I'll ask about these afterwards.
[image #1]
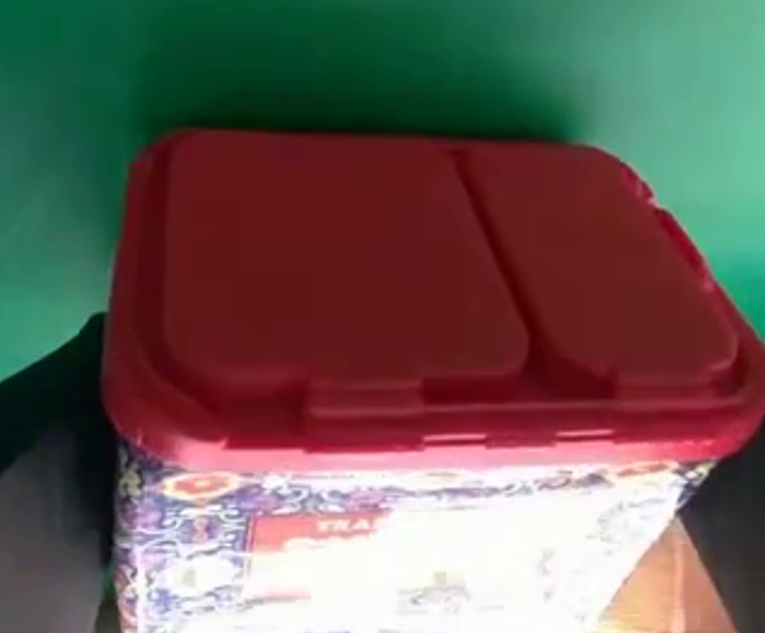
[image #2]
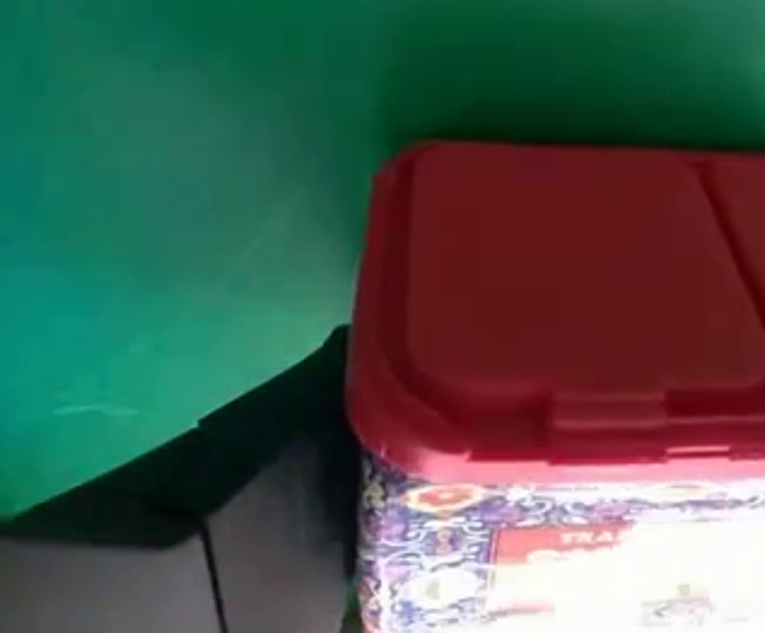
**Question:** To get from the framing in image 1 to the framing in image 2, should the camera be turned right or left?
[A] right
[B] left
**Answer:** [B]

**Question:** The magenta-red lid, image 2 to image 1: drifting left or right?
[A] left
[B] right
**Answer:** [A]

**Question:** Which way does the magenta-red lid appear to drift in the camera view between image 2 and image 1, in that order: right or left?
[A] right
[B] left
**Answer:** [B]

